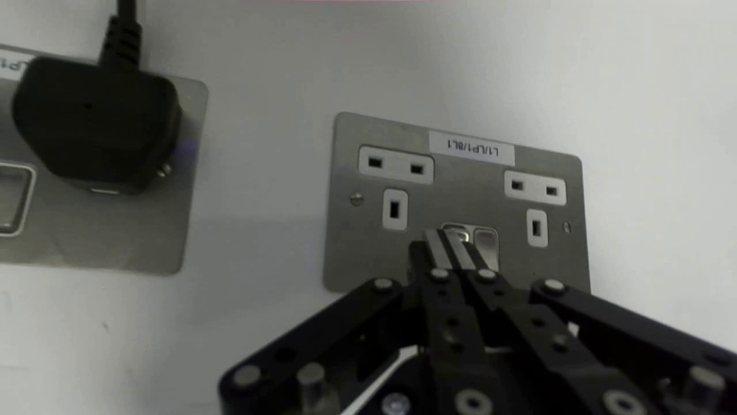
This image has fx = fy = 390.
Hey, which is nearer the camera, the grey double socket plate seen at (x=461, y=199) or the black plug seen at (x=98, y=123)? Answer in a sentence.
Looking at the grey double socket plate seen at (x=461, y=199) and the black plug seen at (x=98, y=123), what sits nearer the lens is the black plug.
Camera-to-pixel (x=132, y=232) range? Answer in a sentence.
Pixel (x=132, y=232) lies at roughly 0.16 metres from the camera.
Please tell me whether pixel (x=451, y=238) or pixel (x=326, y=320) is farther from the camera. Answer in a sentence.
Of the two, pixel (x=451, y=238) and pixel (x=326, y=320), the farther is pixel (x=451, y=238).
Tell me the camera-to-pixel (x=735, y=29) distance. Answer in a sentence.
Relative to the camera, pixel (x=735, y=29) sits at a depth of 0.29 metres.
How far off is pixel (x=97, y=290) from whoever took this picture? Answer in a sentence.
In this image, the depth of pixel (x=97, y=290) is roughly 0.15 metres.
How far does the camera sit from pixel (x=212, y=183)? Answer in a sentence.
Measured from the camera, pixel (x=212, y=183) is 0.17 metres away.
